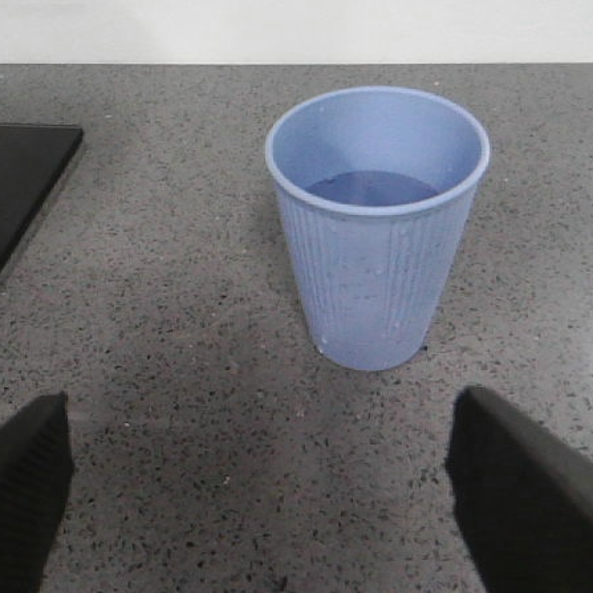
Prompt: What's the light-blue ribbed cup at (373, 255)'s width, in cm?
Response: 7.2

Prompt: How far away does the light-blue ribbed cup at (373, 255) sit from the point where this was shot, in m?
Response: 0.229

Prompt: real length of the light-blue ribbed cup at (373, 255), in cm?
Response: 11.4

